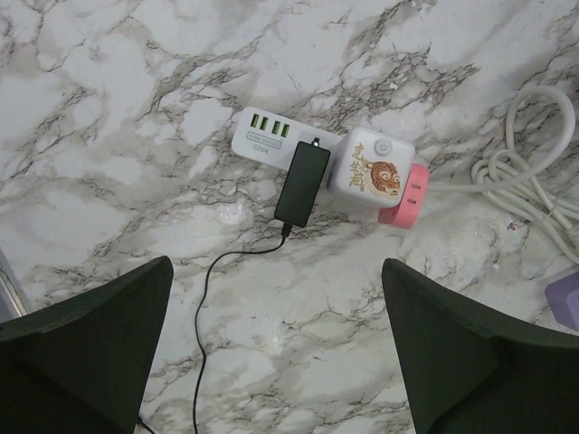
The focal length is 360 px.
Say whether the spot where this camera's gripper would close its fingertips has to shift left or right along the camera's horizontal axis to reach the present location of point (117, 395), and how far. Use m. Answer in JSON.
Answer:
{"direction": "left", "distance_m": 0.045}

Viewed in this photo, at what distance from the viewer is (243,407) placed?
0.397 meters

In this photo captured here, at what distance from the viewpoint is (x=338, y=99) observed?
373 mm

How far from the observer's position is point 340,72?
1.216ft

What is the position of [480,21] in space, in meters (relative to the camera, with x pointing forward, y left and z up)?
(0.365, -0.196, 0.209)

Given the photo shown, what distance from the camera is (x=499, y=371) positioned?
6.6cm

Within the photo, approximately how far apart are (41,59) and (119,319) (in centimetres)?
40.1

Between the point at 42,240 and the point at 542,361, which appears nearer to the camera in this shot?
the point at 542,361

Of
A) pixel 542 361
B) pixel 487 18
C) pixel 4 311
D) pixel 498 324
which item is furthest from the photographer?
pixel 4 311

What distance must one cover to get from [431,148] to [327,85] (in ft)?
0.420

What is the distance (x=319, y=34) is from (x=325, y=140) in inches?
4.52

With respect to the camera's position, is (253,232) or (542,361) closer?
(542,361)

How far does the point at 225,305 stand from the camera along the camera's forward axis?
389mm

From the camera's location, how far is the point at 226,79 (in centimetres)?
37.3

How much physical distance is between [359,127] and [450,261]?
19.3 cm

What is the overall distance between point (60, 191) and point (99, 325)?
1.174ft

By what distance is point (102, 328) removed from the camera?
0.095m

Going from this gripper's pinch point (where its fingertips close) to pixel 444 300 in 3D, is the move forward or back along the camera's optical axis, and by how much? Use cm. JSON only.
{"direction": "back", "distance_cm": 5.2}

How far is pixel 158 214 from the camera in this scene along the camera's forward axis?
1.257ft

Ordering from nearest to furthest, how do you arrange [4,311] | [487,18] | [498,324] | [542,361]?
[542,361] < [498,324] < [487,18] < [4,311]

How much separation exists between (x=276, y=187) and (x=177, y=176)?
0.107m

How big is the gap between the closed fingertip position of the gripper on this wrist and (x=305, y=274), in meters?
0.241

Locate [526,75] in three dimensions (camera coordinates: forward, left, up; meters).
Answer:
(0.369, -0.246, 0.154)

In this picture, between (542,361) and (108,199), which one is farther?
(108,199)

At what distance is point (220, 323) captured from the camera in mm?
391

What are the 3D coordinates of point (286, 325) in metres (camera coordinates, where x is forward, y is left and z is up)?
(0.390, 0.007, -0.114)

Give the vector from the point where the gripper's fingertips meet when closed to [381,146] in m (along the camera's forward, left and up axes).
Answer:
(0.135, -0.078, 0.079)
